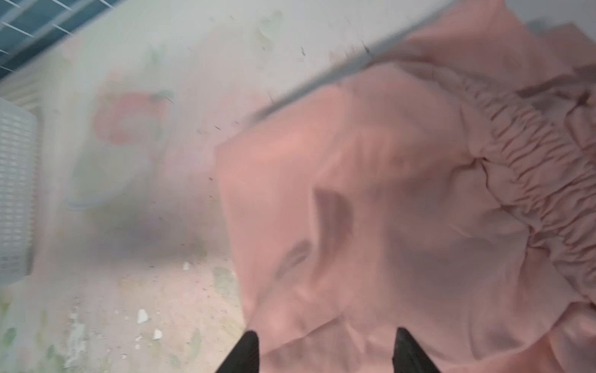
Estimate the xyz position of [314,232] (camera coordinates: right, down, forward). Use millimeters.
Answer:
(11, 28, 162)

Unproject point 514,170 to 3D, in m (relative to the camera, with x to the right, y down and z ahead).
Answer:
(0.117, -0.008, 0.128)

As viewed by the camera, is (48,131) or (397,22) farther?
(48,131)

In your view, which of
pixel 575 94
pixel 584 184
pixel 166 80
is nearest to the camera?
pixel 584 184

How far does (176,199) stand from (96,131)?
216 mm

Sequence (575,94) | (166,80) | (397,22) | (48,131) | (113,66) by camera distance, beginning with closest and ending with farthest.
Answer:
(575,94), (397,22), (166,80), (113,66), (48,131)

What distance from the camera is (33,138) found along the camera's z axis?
0.513 metres

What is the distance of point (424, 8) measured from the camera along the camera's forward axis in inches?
9.03

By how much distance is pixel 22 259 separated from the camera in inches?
19.08

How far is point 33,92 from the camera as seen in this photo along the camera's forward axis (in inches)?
21.78

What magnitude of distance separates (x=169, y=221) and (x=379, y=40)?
0.322 meters

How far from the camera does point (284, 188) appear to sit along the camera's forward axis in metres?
0.204

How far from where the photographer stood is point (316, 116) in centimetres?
18.3

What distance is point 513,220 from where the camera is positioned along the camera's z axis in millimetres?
125

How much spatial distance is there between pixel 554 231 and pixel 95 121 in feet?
1.896

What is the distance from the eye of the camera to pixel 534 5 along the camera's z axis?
7.49 inches

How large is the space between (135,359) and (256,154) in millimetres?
329

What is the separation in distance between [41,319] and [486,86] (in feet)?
2.235

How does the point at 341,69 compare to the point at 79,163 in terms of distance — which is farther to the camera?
the point at 79,163

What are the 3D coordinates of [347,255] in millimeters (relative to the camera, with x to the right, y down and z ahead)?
(31, 41, 156)

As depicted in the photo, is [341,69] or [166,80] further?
[166,80]

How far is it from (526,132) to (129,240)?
1.484ft

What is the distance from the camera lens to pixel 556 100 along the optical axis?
13.7cm
